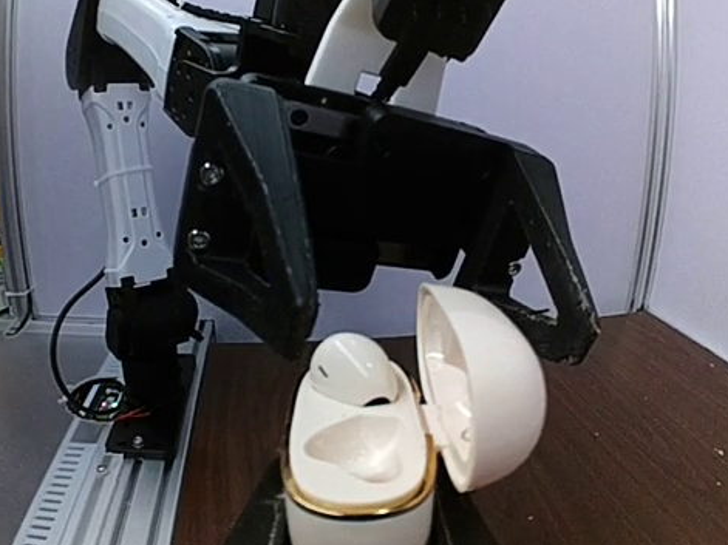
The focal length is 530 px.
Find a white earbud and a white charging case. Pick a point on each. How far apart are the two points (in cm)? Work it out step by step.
White earbud: pixel (350, 365), depth ≈ 8.5 cm
White charging case: pixel (360, 465), depth ≈ 6.7 cm
Difference in the image plane ≈ 0.9 cm
Depth difference = 8.5 - 6.7 = 1.8 cm
Total distance = √(difference in the image plane² + depth difference²) = √(0.9² + 1.8²) = 2.0 cm
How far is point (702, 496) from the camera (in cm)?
35.2
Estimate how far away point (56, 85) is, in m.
0.630
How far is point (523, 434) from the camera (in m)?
0.061
